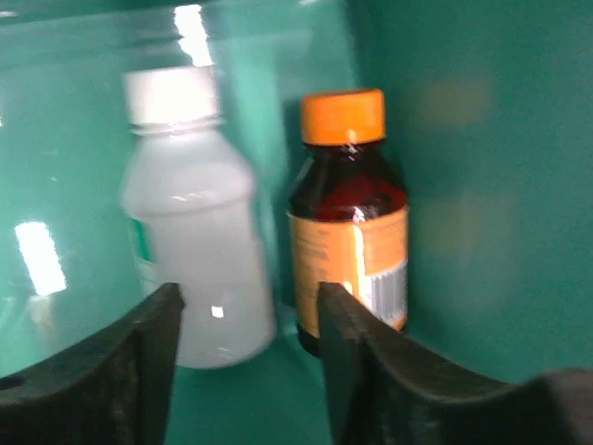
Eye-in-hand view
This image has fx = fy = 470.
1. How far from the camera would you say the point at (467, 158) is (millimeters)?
137
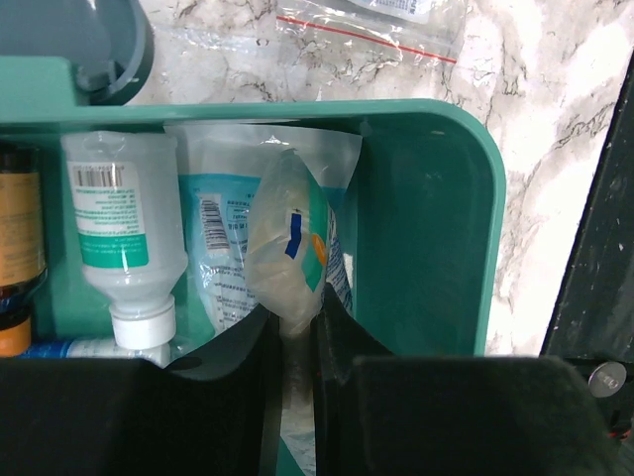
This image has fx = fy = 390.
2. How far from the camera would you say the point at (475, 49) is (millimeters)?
204
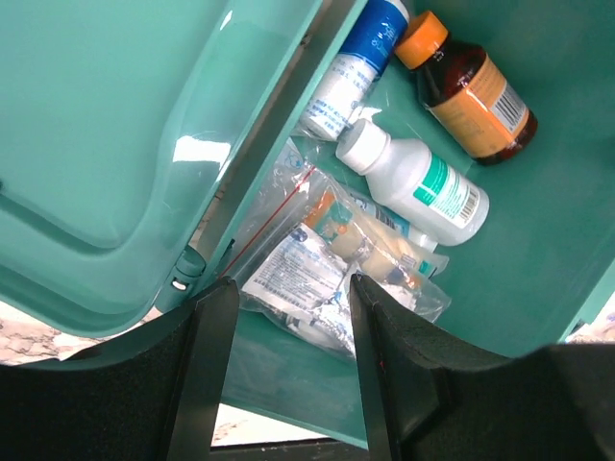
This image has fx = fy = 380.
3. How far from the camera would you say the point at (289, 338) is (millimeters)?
211
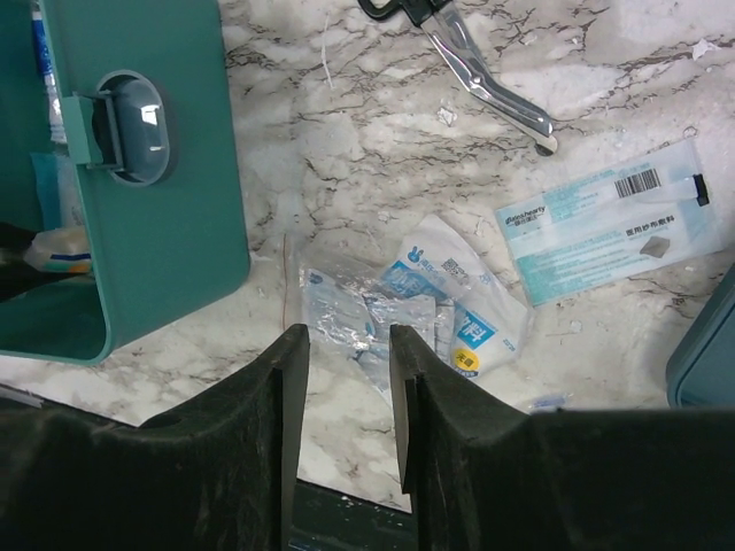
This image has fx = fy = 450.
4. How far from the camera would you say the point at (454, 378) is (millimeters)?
97
